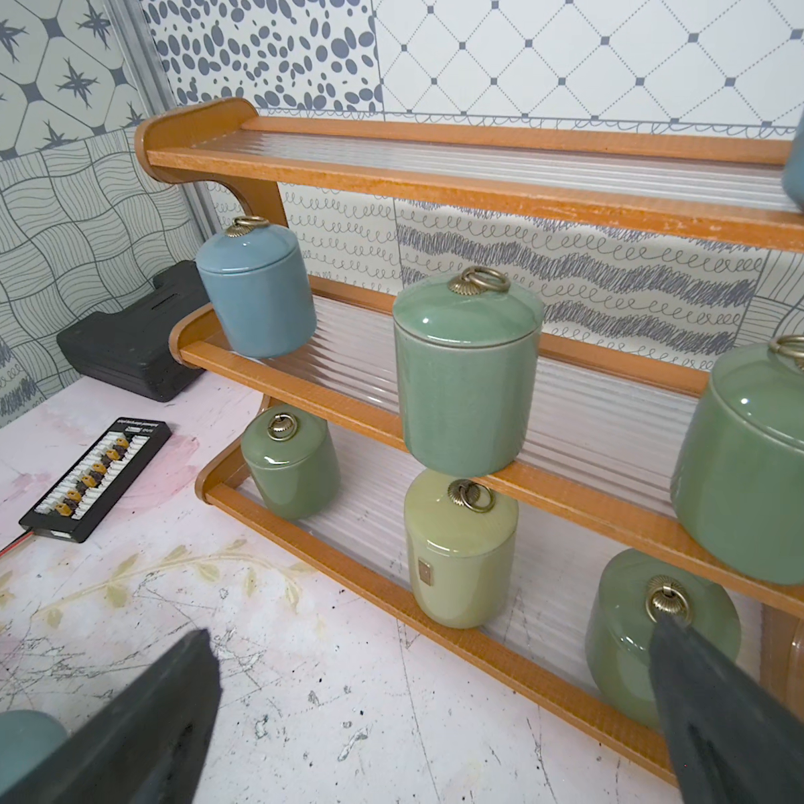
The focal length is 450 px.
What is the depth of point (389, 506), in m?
0.440
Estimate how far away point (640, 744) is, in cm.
27.3
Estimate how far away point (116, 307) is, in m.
0.704
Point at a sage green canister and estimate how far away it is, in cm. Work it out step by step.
Position in the image: (287, 447)
Edges: (252, 477), (332, 444)
Span in the image = √((332 − 252)² + (477 − 444)²) = 87 px
Real span ≈ 7.1 cm
Distance from the camera = focal length × real span ÷ span in the image = 450 × 7.1 ÷ 87 = 36.7 cm
